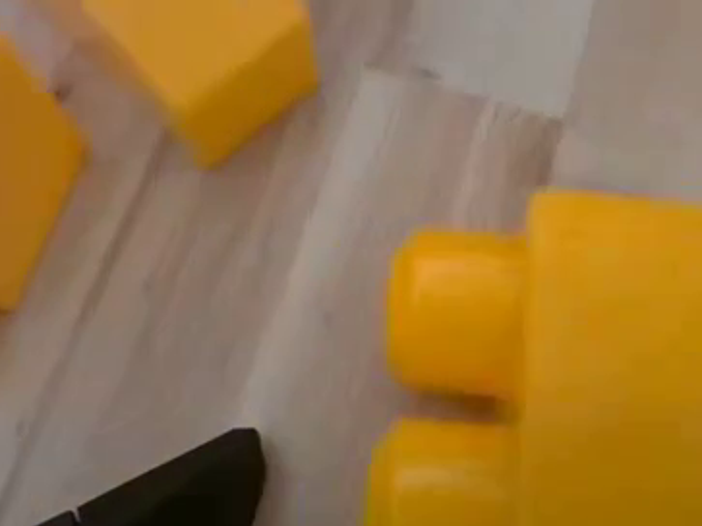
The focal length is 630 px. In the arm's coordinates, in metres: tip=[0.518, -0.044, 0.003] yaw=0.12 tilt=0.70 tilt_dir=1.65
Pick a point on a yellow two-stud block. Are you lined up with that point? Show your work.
Yellow two-stud block: pixel (627, 445)
Spot straight below the gripper: (495, 463)
Gap right in the picture: about 0.015 m
Gap up in the picture: about -0.003 m
Picture right, in the arm's axes = (cos(yaw), sin(yaw)) = (cos(0.12), sin(0.12)) = (0.993, 0.120)
Picture up, in the arm's axes = (-sin(yaw), cos(yaw)) = (-0.120, 0.993)
Move = gap right * picture right + gap up * picture up = 0.015 * (0.993, 0.120) + (-0.003) * (-0.120, 0.993) = (0.015, -0.001) m
New position = tip + move = (0.518, -0.044) + (0.015, -0.001) = (0.533, -0.045) m
Length of the move = sqrt(0.015^2 + (-0.001)^2) = 0.015 m
Lined up (within 0.02 m)? 0.015 < 0.02, so yes
